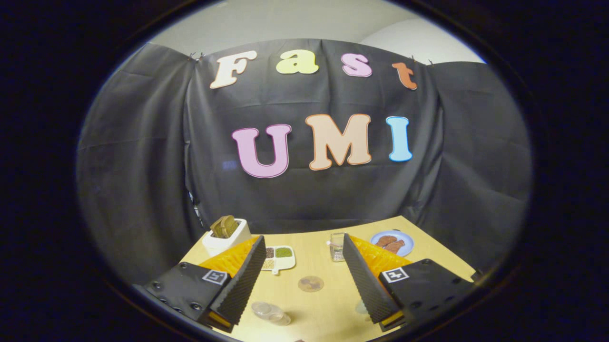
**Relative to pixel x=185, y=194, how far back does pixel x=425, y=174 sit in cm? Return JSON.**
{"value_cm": 14.6}

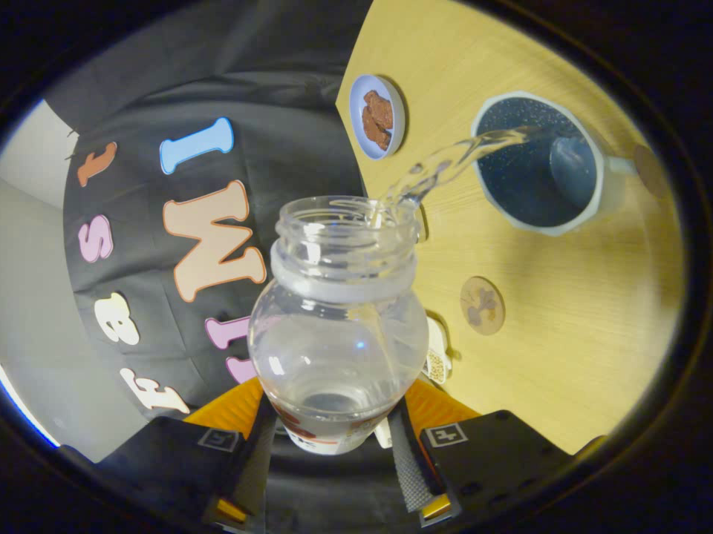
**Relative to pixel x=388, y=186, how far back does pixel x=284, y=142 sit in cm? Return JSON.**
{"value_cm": 16.5}

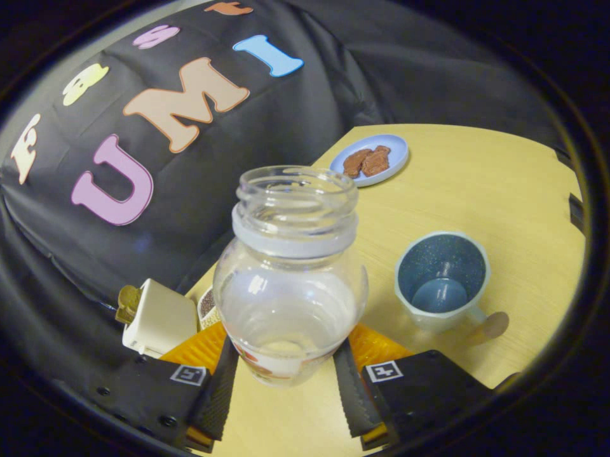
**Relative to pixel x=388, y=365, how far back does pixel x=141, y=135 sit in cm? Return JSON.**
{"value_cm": 36.3}

